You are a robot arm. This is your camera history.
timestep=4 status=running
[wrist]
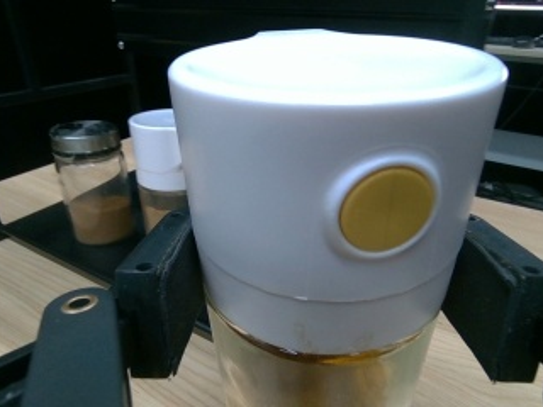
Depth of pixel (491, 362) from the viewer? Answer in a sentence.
Pixel (491, 362) sits 0.068m from the camera.
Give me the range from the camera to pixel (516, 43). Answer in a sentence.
Pixel (516, 43) has a depth from the camera of 1.149m.
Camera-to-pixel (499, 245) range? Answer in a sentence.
The estimated depth of pixel (499, 245) from the camera is 0.072m.
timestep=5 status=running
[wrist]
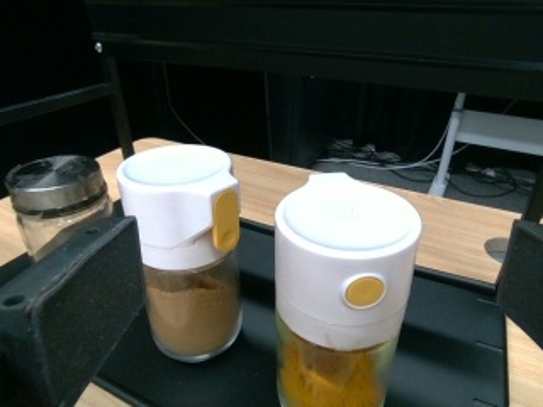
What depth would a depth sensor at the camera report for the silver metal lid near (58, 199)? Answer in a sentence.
The distance from the camera to the silver metal lid near (58, 199) is 0.213m.
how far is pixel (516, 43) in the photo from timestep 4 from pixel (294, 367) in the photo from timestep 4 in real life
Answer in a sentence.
Taking depth into account, pixel (294, 367) in the photo from timestep 4 and pixel (516, 43) in the photo from timestep 4 are 1.442m apart.
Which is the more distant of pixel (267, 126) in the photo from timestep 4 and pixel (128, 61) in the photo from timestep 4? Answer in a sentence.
In terms of distance to the camera, between pixel (267, 126) in the photo from timestep 4 and pixel (128, 61) in the photo from timestep 4 the larger belongs to pixel (128, 61) in the photo from timestep 4.
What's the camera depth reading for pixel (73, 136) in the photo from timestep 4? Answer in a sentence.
The distance between the lens and pixel (73, 136) in the photo from timestep 4 is 0.296m.
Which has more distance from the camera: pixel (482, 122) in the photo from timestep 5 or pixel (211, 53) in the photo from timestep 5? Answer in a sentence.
For pixel (211, 53) in the photo from timestep 5 versus pixel (482, 122) in the photo from timestep 5, the deeper object is pixel (482, 122) in the photo from timestep 5.
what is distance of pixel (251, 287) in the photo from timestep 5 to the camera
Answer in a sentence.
The camera's distance to pixel (251, 287) in the photo from timestep 5 comes out to 0.264m.
